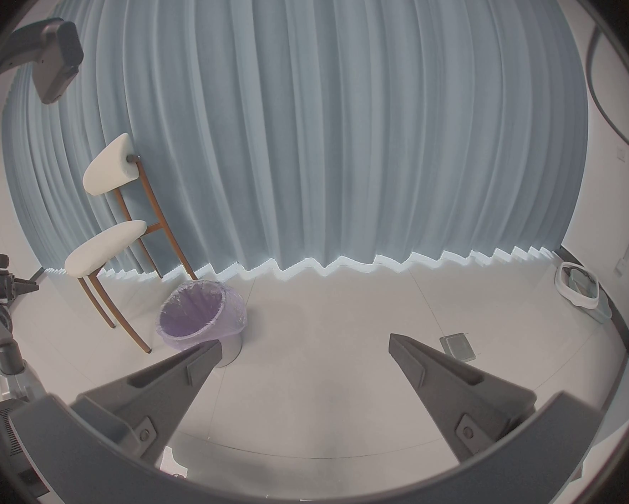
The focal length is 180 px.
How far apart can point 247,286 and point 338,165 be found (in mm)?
671

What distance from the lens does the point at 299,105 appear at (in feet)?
1.83

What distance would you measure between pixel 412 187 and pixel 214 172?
828mm

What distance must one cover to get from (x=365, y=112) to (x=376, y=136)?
0.10 metres

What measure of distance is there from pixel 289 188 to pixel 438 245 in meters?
0.82

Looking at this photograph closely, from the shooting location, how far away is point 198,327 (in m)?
0.54

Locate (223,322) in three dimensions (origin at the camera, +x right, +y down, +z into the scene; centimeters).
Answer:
(-25.8, 19.8, 46.7)

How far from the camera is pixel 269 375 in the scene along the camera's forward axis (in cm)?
49.6

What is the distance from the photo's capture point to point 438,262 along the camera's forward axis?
38.05 inches

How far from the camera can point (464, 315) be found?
2.153 feet

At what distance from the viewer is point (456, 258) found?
3.224 feet

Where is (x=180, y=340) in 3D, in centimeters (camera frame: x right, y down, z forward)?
(-34.4, 23.0, 37.7)

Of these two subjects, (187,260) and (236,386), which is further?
(187,260)

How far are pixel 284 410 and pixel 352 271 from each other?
26.43 inches

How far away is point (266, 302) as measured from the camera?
0.77 meters

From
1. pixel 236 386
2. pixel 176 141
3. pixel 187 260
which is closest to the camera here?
pixel 236 386

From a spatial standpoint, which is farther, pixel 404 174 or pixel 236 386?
pixel 404 174

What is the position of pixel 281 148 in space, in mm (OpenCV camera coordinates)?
(-123, -396, 640)

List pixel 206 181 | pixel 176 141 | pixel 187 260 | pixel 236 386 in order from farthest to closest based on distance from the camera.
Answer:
pixel 187 260 → pixel 206 181 → pixel 176 141 → pixel 236 386

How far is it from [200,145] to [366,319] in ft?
3.26

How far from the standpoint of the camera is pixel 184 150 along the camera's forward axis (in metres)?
0.60

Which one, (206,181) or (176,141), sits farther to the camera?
(206,181)

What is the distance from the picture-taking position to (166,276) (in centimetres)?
94.4
